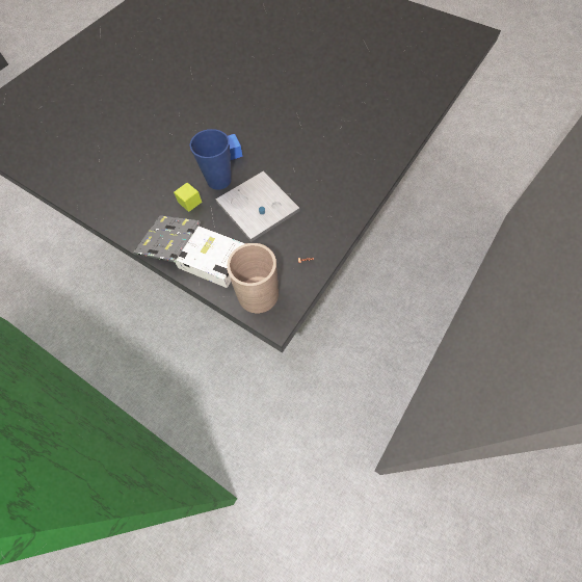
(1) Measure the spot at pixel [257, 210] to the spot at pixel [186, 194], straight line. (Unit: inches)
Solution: 5.7 in
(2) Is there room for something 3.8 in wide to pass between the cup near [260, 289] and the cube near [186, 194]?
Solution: yes
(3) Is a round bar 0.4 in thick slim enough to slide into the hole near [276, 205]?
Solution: yes
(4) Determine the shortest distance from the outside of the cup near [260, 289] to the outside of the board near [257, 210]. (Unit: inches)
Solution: 3.1 in
